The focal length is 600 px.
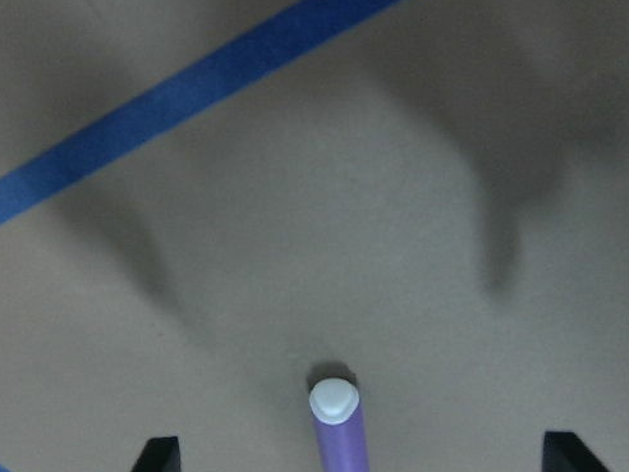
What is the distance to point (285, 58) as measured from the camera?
0.13 metres

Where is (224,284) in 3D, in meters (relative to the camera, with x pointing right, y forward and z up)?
(-0.026, 0.170, -0.014)

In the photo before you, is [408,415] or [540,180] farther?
[408,415]

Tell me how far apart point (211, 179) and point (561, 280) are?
10.4 cm

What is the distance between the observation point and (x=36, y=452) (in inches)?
8.58

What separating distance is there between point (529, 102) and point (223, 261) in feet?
0.29

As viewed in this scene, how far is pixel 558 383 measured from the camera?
20.4 cm

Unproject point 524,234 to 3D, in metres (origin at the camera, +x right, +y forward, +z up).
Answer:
(0.057, 0.162, 0.000)

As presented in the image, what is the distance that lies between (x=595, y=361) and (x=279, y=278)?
0.11 meters

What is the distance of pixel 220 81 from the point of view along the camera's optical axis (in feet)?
0.43

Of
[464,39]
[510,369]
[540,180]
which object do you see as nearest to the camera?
[464,39]

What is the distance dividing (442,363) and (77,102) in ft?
0.44

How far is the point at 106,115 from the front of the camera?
136 mm

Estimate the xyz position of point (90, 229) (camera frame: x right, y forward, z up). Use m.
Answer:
(-0.058, 0.156, 0.002)

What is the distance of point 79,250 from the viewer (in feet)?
0.53

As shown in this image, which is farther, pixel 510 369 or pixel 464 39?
pixel 510 369

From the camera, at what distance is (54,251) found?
16.1 cm

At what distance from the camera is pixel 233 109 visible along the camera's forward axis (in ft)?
0.45

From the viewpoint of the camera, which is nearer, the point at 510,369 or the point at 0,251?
the point at 0,251

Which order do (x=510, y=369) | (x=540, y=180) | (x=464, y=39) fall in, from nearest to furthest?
(x=464, y=39) → (x=540, y=180) → (x=510, y=369)

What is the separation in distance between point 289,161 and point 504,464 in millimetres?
163

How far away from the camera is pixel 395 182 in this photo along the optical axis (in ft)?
0.49

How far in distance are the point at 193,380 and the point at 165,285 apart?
0.04 m
